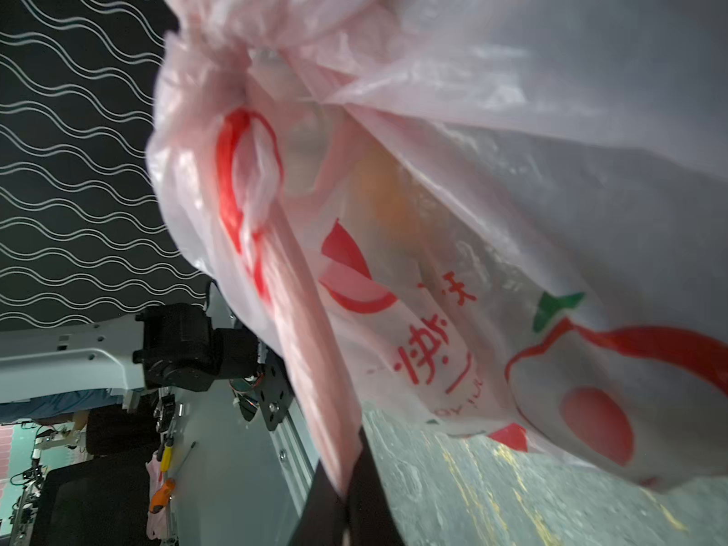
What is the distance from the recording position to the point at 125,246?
52.9 centimetres

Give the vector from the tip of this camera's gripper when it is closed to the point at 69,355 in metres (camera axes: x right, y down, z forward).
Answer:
(-0.283, 0.026, 0.188)

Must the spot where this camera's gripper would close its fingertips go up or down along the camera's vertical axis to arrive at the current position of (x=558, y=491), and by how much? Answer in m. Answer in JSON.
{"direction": "down", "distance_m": 0.059}

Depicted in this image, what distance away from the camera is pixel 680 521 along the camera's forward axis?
5.46 inches

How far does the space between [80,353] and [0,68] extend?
0.374 meters

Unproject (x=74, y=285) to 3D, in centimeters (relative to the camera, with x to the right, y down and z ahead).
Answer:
(-51.3, 2.1, 51.4)

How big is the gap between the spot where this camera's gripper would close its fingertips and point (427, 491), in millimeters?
169

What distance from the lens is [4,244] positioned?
43.7 centimetres

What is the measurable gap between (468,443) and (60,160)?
627 mm

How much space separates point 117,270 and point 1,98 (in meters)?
0.268

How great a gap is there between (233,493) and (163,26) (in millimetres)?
651

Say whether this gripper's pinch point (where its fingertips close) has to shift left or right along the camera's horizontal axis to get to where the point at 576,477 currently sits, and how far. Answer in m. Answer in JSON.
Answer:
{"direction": "right", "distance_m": 0.114}

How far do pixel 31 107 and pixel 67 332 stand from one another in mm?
322

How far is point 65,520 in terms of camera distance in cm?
96.8

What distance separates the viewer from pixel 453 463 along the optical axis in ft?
0.703

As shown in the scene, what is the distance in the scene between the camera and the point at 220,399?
529 millimetres

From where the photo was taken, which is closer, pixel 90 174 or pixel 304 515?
pixel 304 515

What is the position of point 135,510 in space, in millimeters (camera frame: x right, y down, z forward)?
(-787, 761, 1021)

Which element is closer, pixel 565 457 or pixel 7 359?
pixel 565 457

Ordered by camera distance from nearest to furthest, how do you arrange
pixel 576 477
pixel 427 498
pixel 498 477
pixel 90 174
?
pixel 576 477
pixel 498 477
pixel 427 498
pixel 90 174

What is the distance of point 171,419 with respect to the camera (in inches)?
27.97

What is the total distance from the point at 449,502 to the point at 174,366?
0.962 feet

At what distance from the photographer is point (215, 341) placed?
1.263ft

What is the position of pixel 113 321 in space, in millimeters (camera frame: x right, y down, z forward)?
(-277, 50, 324)

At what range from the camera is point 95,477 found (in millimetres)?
1064

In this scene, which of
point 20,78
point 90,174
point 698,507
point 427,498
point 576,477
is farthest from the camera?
point 90,174

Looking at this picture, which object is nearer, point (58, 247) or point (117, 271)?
point (58, 247)
